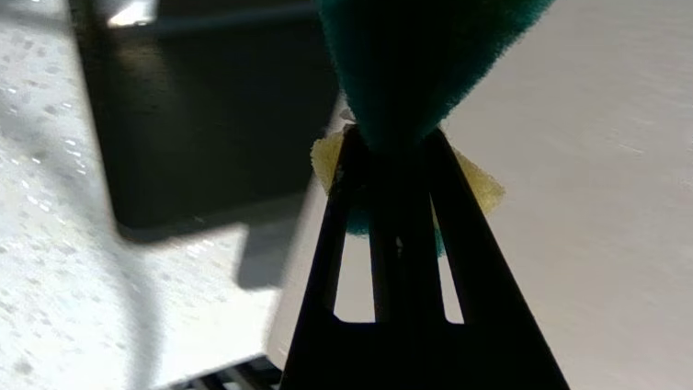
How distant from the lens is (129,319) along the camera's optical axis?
0.287m

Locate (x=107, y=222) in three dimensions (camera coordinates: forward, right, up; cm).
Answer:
(25.0, -10.1, -1.1)

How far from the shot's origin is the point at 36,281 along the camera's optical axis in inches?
9.90

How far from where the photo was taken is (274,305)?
1.068ft

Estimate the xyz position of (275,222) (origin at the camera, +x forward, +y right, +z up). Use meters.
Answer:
(0.293, -0.035, -0.013)

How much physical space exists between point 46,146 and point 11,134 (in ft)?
0.041

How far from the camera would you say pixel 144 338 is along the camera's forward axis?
298 millimetres

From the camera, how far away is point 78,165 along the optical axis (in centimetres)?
22.8

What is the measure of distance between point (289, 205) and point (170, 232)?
5.9cm

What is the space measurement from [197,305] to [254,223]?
0.175ft

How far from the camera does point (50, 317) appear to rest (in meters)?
0.265

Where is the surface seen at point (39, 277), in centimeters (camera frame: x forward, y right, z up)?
(25.1, -12.9, -3.4)

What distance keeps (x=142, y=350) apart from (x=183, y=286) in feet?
0.146

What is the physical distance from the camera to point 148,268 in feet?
0.897

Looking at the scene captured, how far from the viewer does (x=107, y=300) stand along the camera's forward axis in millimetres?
274

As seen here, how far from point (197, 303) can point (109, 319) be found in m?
0.041

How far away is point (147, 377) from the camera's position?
315 millimetres
